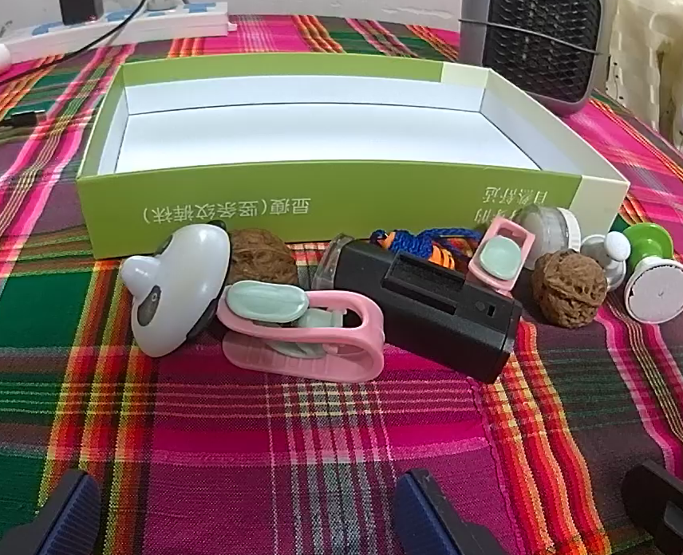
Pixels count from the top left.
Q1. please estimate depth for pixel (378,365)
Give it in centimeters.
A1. roughly 13.7 centimeters

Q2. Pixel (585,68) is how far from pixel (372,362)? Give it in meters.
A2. roughly 0.339 meters

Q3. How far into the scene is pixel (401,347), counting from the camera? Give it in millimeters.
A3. roughly 153 millimeters

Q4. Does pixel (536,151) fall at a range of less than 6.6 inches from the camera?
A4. nope

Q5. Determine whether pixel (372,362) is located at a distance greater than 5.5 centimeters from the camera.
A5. yep

